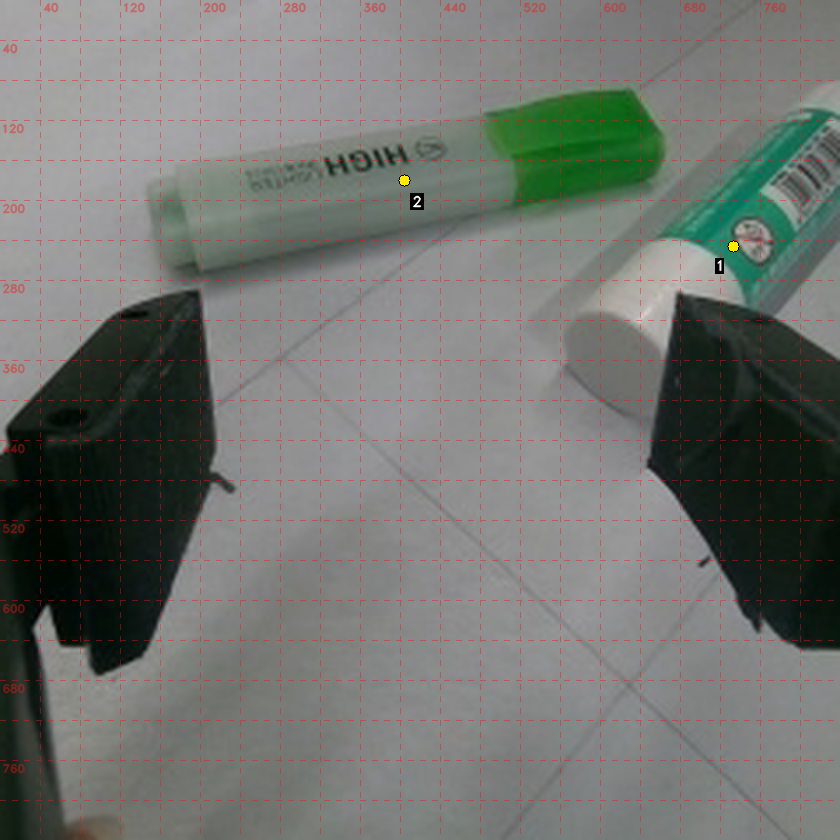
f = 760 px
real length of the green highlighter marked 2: 11.8 cm
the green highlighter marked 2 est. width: 2.2 cm
